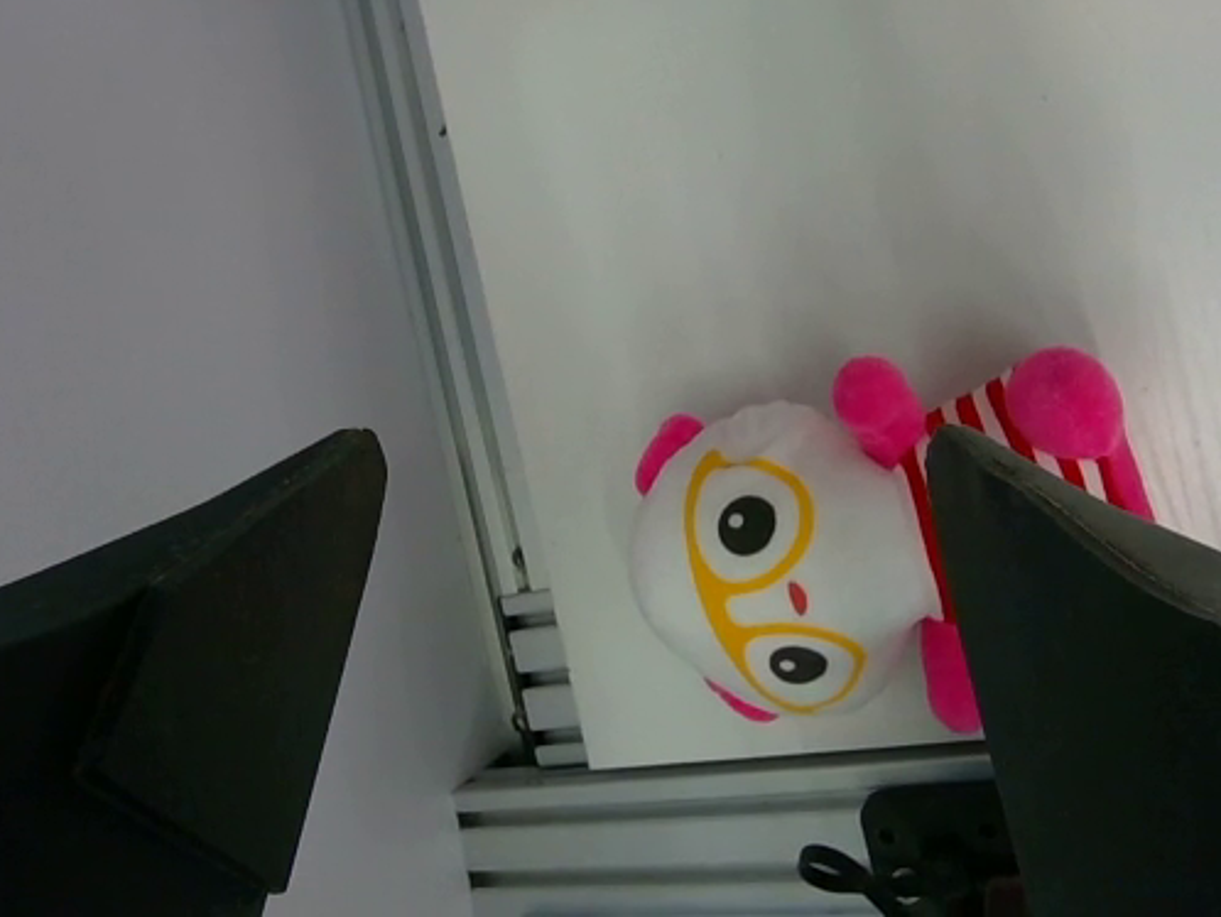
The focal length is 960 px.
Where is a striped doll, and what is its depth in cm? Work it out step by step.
Location: (788, 572)
Opposite edges: (880, 357), (896, 661)
Size in the image = √((896 − 880)² + (661 − 357)²) = 304 px
Physical size ≈ 11.0 cm
Depth = focal length × physical size / size in the image = 960 × 11.0 / 304 = 34.7 cm
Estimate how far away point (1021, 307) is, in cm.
37.4
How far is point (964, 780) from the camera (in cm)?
38.7
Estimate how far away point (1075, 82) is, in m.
0.365
